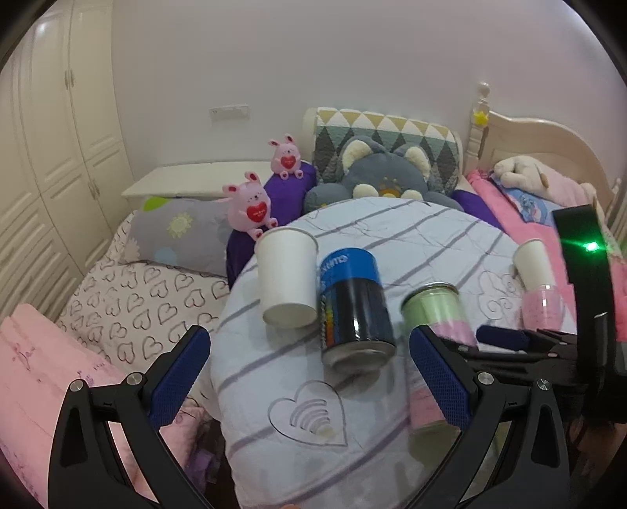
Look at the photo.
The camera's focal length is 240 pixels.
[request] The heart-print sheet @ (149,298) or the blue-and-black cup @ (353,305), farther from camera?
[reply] The heart-print sheet
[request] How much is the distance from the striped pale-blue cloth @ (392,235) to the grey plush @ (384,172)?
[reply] Approximately 22.5 in
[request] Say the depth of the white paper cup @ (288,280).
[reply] Approximately 8.7 in
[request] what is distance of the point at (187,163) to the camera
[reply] Approximately 52.5 in
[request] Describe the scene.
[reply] A black gripper reaches towards a cloth-covered surface holding cups and cans in a bedroom. Behind it are plush toys, pillows and patterned bedding. Cream cupboards stand on the left and a cream headboard is on the right.
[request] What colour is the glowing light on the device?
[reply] The glowing light is green.
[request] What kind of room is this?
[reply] A bedroom
